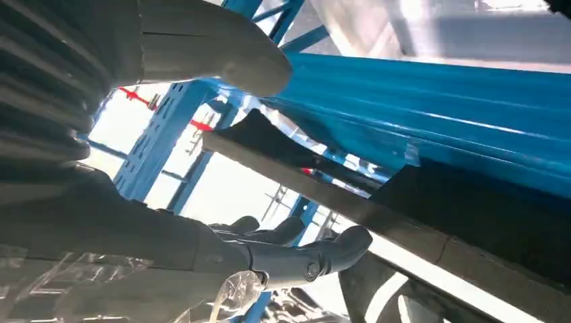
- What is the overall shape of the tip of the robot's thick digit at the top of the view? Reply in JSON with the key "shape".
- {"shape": "rounded"}
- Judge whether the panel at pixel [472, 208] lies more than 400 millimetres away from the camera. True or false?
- False.
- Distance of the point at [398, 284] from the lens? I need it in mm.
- 1429 millimetres.
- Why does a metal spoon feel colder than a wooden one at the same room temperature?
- Metal conducts heat away from your skin faster than wood does.
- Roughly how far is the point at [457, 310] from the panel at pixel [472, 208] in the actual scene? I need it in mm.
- 1345 millimetres.
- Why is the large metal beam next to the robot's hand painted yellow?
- It's blue, not yellow.
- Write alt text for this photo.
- A dark robotic hand with spread fingers reaches toward a dark object beside blue metal framing in a brightly lit space.
